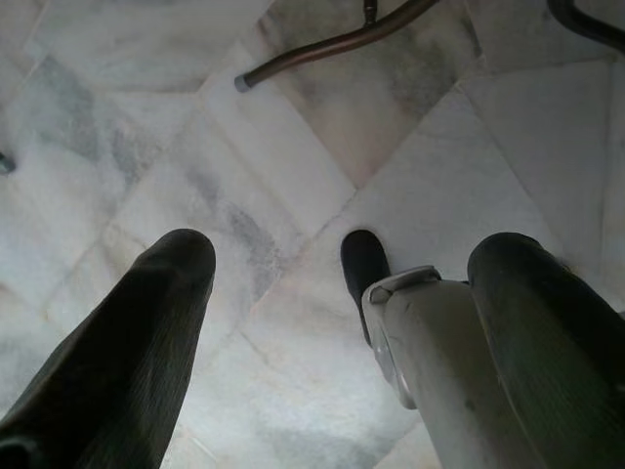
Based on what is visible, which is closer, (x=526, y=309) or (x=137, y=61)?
(x=526, y=309)

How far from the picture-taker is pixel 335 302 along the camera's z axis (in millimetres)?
638

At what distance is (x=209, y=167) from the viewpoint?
25.64 inches

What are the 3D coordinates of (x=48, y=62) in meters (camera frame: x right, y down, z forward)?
(-0.456, -0.296, 0.674)

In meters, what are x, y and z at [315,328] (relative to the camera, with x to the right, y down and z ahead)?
(0.005, 0.156, 0.641)

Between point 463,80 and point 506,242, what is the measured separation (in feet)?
2.001

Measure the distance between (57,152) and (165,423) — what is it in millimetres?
750

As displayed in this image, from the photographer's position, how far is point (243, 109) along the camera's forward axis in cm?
64.4

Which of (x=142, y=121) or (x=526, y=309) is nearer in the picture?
(x=526, y=309)

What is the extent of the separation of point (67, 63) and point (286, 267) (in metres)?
0.513

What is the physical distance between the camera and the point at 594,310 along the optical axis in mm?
68

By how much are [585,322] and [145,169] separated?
2.267ft

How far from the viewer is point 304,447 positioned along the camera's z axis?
2.127 feet

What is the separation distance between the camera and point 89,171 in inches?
26.33

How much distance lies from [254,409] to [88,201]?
0.452 m

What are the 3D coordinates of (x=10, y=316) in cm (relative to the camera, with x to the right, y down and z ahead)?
(-53.5, 14.6, 69.1)

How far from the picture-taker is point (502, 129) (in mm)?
615

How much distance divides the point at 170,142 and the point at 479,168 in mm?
506

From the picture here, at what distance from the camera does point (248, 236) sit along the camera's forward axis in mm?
648

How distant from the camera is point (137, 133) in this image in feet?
2.168

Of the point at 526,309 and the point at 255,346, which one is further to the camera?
the point at 255,346
